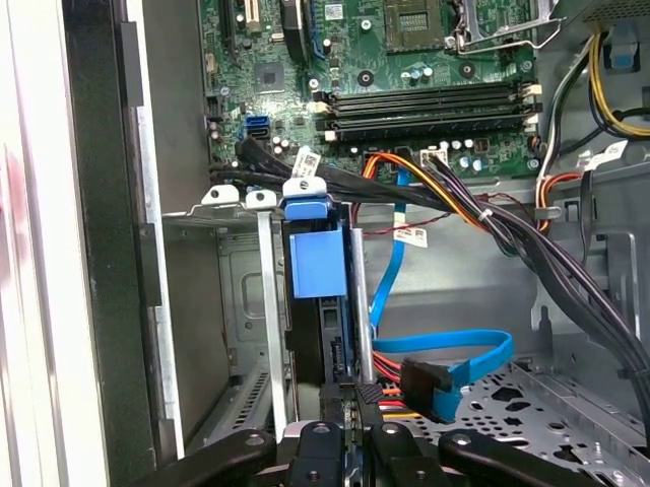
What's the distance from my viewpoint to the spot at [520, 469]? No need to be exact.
The range from the camera to the spot at [520, 469] is 0.10 meters.
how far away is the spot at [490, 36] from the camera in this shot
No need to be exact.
The range from the camera to the spot at [490, 36] is 0.29 meters.
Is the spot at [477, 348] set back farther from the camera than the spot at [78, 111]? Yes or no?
Yes.
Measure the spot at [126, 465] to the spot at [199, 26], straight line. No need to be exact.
The estimated distance from the spot at [199, 26] to the spot at [126, 465] is 0.29 meters.
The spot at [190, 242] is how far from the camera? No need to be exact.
From where the picture was taken, the spot at [190, 242] is about 0.25 meters away.
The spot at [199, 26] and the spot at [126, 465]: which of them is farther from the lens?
Between the spot at [199, 26] and the spot at [126, 465], the object deeper in the scene is the spot at [199, 26].
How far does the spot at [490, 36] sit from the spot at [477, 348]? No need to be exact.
The 3D distance between the spot at [477, 348] and the spot at [490, 36] comes to 0.24 meters.
